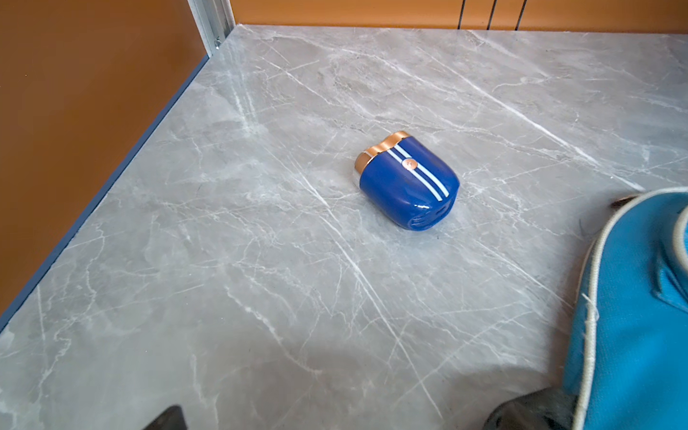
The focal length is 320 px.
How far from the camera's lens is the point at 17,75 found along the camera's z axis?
0.795 feet

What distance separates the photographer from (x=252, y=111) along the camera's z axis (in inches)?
12.93

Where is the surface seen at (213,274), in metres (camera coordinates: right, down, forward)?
(-0.087, 0.038, 0.215)

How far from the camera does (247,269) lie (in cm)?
21.6

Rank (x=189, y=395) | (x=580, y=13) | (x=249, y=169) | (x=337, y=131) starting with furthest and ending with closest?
(x=580, y=13) > (x=337, y=131) > (x=249, y=169) > (x=189, y=395)

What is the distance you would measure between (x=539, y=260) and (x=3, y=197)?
0.37 m

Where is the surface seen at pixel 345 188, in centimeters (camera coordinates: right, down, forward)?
(0.1, -1.9, 25.6)

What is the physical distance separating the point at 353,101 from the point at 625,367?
0.28 meters

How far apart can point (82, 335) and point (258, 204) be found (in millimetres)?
134

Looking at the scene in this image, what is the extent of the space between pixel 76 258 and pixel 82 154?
0.11 meters

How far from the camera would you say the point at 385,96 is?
0.33 metres

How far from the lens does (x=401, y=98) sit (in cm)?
32.7

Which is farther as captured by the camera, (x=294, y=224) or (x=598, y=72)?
(x=598, y=72)

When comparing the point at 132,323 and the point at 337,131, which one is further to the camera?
the point at 337,131

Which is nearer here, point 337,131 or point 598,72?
point 337,131

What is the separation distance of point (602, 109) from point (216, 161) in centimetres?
34.9

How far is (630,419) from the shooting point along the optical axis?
0.13 m

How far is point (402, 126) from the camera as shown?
30.0cm

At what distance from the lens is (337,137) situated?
0.29 meters

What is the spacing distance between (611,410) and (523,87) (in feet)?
0.93

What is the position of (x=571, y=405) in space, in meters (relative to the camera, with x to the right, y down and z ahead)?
(0.101, 0.080, 0.137)

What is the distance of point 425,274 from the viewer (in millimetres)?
205

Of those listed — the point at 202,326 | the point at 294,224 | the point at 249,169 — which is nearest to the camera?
the point at 202,326
